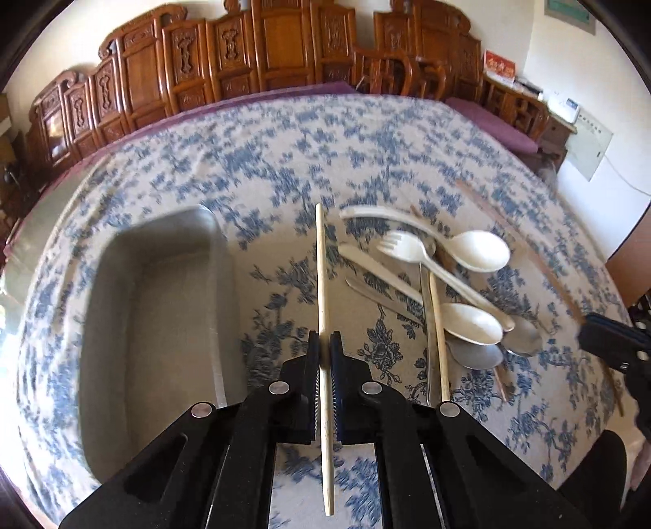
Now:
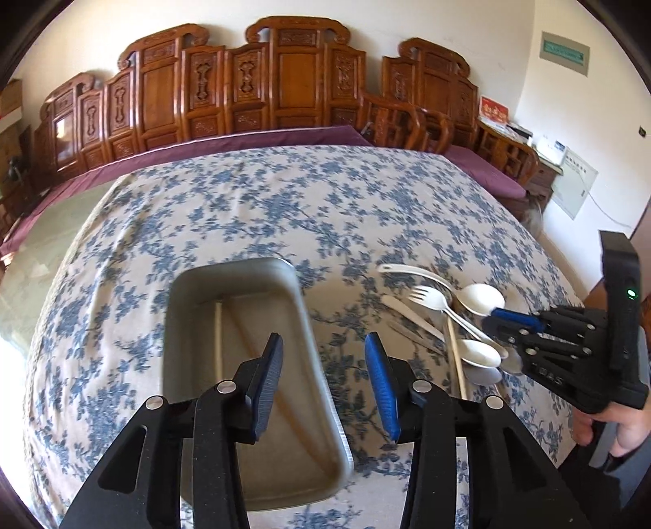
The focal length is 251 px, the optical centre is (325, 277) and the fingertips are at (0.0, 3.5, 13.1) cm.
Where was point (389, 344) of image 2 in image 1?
[345, 307]
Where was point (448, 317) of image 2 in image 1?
[430, 272]
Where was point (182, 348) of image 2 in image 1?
[113, 316]
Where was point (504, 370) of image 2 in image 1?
[508, 348]
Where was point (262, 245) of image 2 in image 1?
[213, 200]
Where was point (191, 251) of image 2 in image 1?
[145, 216]
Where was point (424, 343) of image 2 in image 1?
[394, 307]
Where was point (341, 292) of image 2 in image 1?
[290, 244]
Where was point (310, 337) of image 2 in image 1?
[213, 294]
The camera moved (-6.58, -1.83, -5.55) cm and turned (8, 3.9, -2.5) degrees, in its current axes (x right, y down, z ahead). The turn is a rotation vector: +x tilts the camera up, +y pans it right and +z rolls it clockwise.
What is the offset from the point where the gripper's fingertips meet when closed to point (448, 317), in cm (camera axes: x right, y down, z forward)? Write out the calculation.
Match in image 1: (430, 272)
Lens distortion: too large to triangulate
Depth by eye ≈ 26.3 cm
Right of the camera ≈ 14.3 cm
Down from the camera ≈ 4.6 cm
From the fingertips = (right, down, depth) - fingertips = (14.3, 4.6, 26.3) - (0.0, 3.5, 13.1) = (14.3, 1.1, 13.2) cm
If I closed now, would that point be between the fingertips? no
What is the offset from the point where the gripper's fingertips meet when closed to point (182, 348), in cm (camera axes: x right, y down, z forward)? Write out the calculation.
Match in image 1: (113, 316)
Lens distortion: too large to triangulate
Depth by eye ≈ 19.5 cm
Right of the camera ≈ -13.1 cm
Down from the camera ≈ 6.5 cm
From the fingertips = (right, down, depth) - fingertips = (-13.1, 6.5, 19.5) - (0.0, 3.5, 13.1) = (-13.1, 3.0, 6.4) cm
If I closed now, would that point be between the fingertips? no
